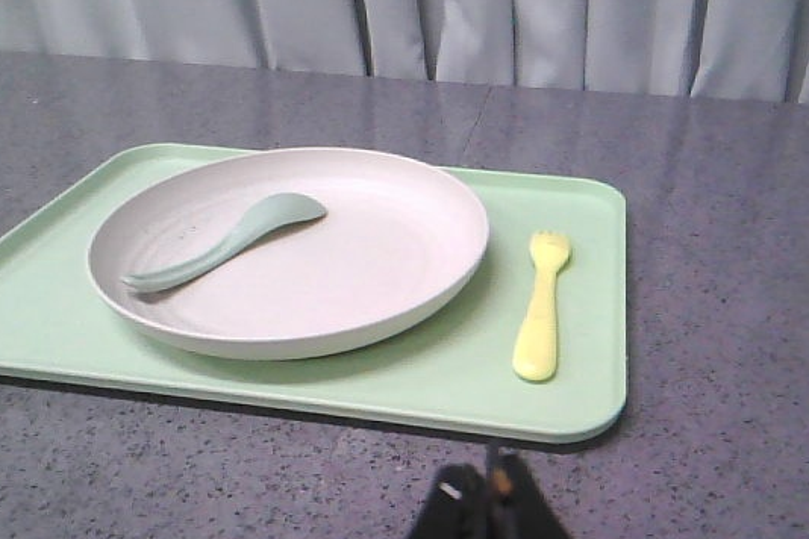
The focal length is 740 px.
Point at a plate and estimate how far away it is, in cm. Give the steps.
Location: (338, 283)
Edges: (88, 265), (487, 242)
Size in the image = sqrt((487 - 88)^2 + (265 - 242)^2) = 400 px
Physical size: about 21.7 cm
Depth = focal length * physical size / size in the image = 740 * 21.7 / 400 = 40.1 cm
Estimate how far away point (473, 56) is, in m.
0.751
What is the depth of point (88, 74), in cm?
76.0
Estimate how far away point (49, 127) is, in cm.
64.5
